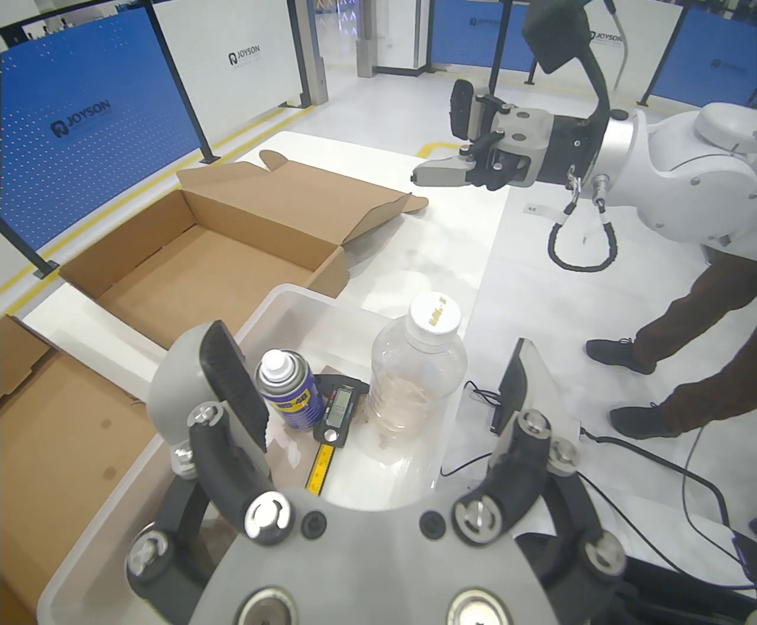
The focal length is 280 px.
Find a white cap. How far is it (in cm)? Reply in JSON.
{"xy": [434, 315], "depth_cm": 15.6}
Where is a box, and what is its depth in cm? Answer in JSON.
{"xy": [209, 250], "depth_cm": 45.8}
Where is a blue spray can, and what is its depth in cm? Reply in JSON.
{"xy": [285, 378], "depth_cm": 21.5}
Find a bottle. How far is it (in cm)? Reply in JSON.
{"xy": [419, 361], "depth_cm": 18.3}
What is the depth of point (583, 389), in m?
1.055
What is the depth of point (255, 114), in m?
2.641
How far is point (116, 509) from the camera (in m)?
0.173
